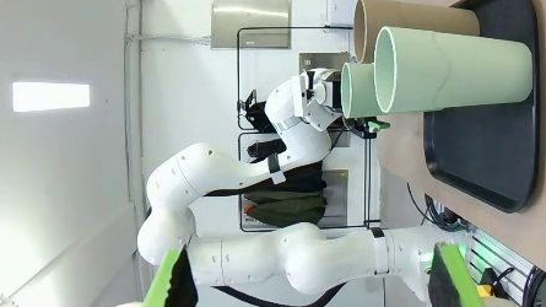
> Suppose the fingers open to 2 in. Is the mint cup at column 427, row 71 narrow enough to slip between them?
No.
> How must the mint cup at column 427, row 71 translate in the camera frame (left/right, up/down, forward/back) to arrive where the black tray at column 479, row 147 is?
Right by 4.6 in; down by 3.0 in; forward by 6.2 in.
